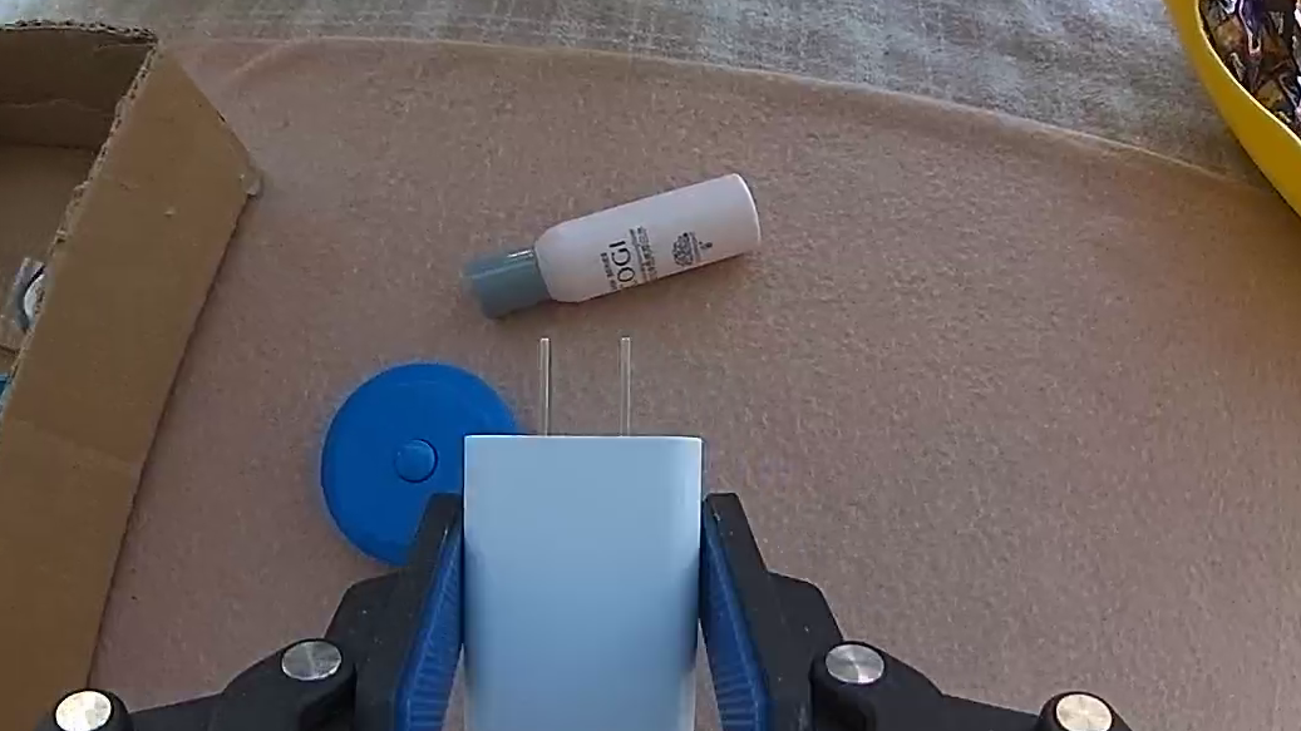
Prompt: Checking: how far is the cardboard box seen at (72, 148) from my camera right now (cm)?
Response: 23.9 cm.

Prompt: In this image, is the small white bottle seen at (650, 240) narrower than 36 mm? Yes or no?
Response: Yes.

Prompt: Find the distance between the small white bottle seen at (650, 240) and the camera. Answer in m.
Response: 0.185 m.

